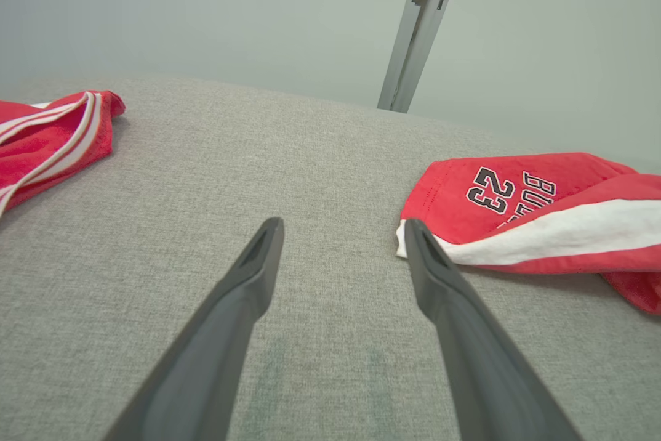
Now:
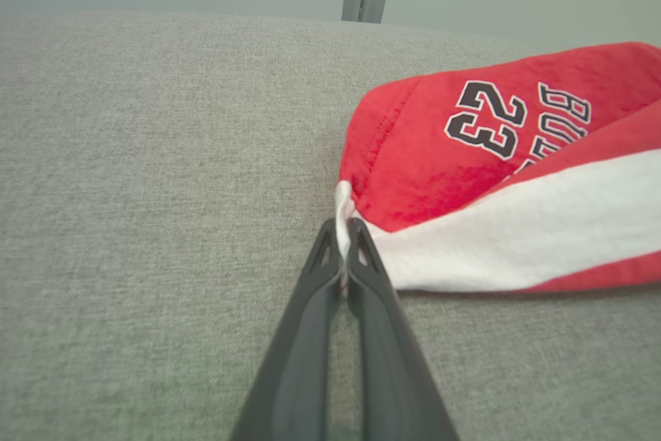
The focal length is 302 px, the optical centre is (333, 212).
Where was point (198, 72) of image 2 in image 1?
[297, 138]
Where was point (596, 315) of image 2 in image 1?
[522, 302]
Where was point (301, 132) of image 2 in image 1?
[360, 182]
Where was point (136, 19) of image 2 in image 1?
[252, 95]
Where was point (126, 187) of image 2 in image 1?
[267, 198]
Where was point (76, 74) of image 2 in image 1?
[225, 129]
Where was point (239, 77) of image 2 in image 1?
[322, 145]
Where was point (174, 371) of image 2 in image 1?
[300, 284]
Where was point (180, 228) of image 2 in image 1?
[297, 222]
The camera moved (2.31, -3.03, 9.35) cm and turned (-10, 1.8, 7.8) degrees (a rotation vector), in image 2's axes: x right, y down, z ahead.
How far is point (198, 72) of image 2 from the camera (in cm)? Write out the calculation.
In image 1: (297, 138)
Lens distortion: small
Corrected for the turn = (297, 138) rotated by (10, -1.8, -7.8) degrees = (271, 85)
Shift in x = 271 - 198 = 73 px
Pixels from centre = 271 - 333 = -62 px
Depth = (focal length × move right - pixels from centre × move ahead) / shift = (302 × 2.31 - (-62) × 9.35) / 73 = (697.62 - (-579.7)) / 73 = 1277.32 / 73 = 17.5 cm
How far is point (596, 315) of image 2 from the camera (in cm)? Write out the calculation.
In image 1: (522, 302)
Lens distortion: too large to triangulate
Estimated depth ≈ 10.6 cm
